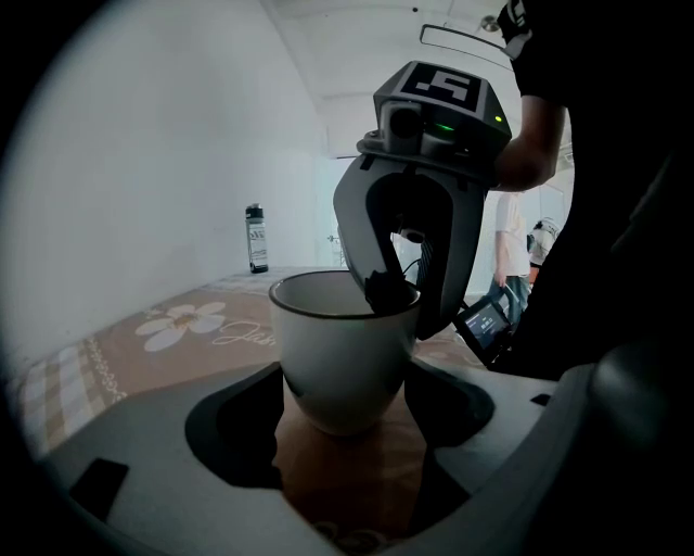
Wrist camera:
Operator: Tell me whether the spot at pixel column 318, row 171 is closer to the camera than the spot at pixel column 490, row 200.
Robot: Yes.
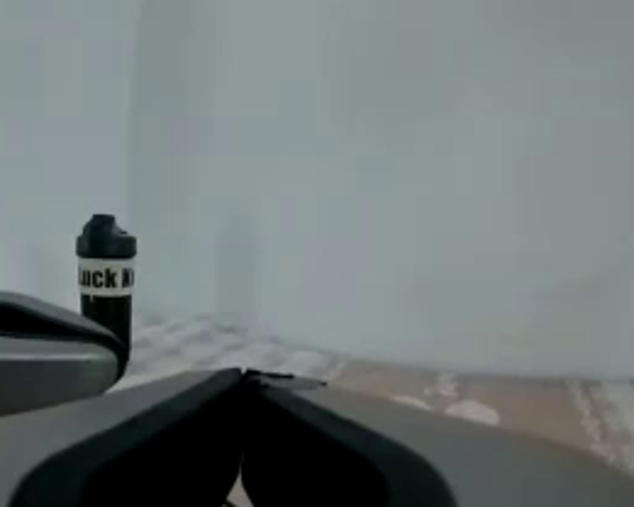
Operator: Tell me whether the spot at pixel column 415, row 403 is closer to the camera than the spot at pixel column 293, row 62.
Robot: Yes.
